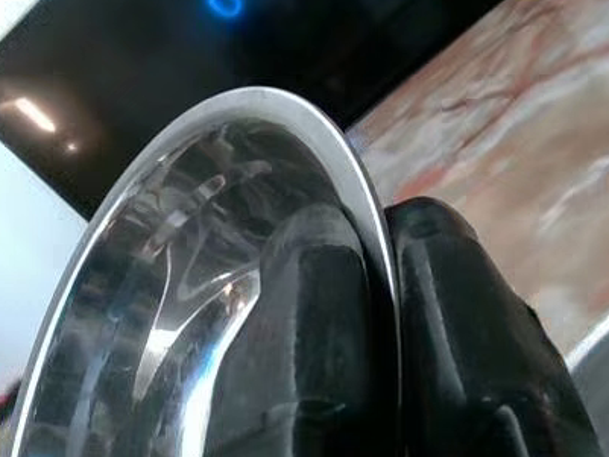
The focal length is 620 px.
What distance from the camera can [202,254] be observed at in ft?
0.559

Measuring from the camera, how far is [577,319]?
272mm

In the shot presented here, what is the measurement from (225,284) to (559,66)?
0.450 metres

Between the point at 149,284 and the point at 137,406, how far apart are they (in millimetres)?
35

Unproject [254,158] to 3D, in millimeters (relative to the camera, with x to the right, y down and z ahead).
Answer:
(-11, -16, 142)

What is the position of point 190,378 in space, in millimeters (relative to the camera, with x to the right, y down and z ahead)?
(-32, 42, 173)

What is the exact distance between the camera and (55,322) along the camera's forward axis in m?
0.185

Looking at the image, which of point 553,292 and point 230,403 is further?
point 553,292

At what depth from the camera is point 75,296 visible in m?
0.185

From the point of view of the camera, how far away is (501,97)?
557mm

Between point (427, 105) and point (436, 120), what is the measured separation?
0.215 ft

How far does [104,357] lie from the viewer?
183mm

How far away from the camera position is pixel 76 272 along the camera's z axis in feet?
0.607

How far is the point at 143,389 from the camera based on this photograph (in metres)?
0.178

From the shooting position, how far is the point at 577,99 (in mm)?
441

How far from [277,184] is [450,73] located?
2.154 ft

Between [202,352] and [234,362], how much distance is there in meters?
0.108

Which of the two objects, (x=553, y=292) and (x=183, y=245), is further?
(x=553, y=292)

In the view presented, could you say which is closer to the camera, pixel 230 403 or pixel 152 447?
pixel 230 403

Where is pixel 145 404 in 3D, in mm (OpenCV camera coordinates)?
(-45, 50, 177)

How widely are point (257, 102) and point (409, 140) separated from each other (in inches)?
21.60

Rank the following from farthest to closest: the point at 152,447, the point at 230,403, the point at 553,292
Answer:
the point at 553,292, the point at 152,447, the point at 230,403

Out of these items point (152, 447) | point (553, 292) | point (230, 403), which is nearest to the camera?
point (230, 403)
